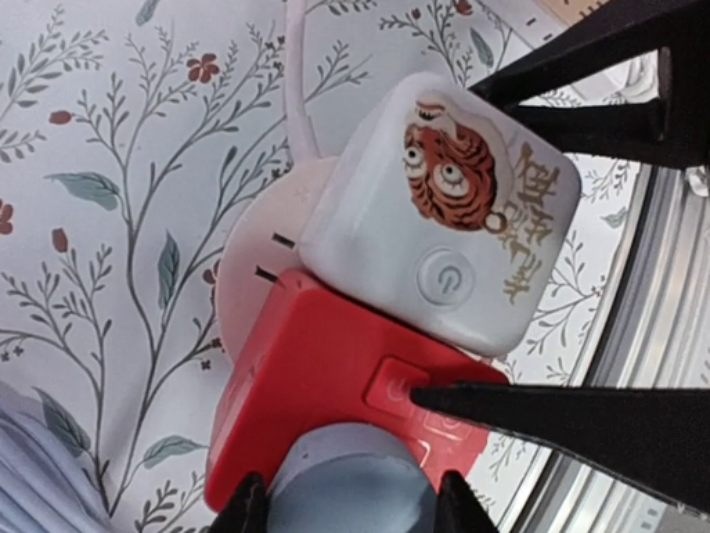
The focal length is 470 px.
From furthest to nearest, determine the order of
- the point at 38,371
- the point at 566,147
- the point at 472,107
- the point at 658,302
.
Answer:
1. the point at 658,302
2. the point at 38,371
3. the point at 566,147
4. the point at 472,107

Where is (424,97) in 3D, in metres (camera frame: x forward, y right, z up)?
(0.102, 0.016, 0.038)

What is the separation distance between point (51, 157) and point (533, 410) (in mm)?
182

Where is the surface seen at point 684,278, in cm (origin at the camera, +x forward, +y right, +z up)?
(28.4, 23.7, -1.1)

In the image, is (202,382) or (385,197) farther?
(202,382)

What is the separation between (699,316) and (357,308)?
0.324 meters

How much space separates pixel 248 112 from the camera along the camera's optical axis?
0.184m

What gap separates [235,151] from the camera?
0.182 meters

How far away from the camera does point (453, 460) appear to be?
0.105 meters

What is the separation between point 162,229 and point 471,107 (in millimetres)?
123

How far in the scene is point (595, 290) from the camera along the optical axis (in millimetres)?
249

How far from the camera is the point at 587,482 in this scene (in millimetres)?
245

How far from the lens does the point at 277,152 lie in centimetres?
18.8

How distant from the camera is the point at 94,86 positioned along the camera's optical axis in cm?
16.1

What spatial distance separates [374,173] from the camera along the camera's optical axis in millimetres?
101

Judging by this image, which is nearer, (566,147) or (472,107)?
(472,107)

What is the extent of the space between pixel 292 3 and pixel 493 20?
4.53 inches

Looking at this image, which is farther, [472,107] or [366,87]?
[366,87]

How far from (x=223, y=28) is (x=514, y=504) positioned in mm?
277

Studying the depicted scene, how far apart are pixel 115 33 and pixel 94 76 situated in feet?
0.070

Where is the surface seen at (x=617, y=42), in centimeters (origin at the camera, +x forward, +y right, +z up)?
(8.9, 6.1, 5.1)

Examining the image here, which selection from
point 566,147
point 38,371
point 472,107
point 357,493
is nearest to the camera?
point 357,493

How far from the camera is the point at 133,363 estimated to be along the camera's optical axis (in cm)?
16.5
